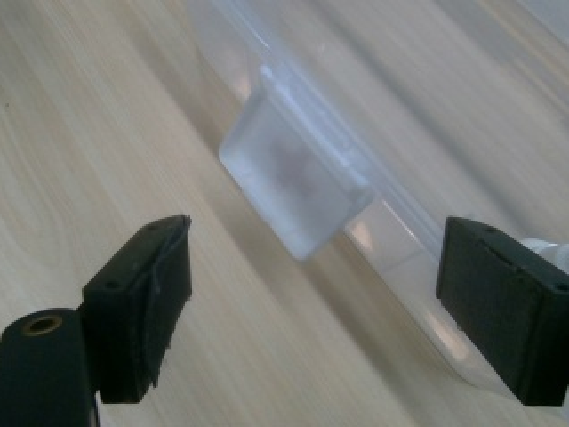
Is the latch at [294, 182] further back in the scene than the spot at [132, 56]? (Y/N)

N

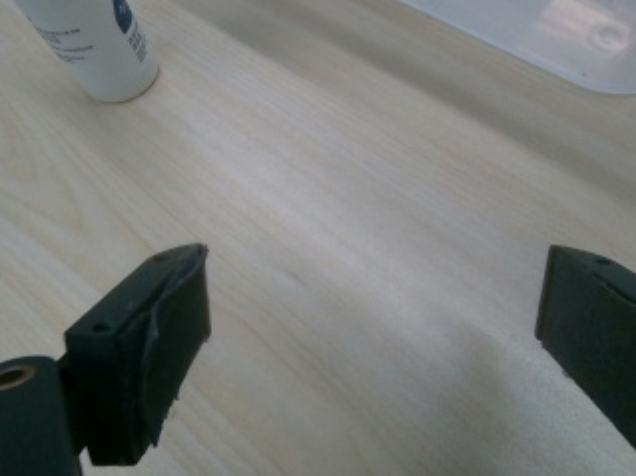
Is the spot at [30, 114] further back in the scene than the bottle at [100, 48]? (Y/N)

Y

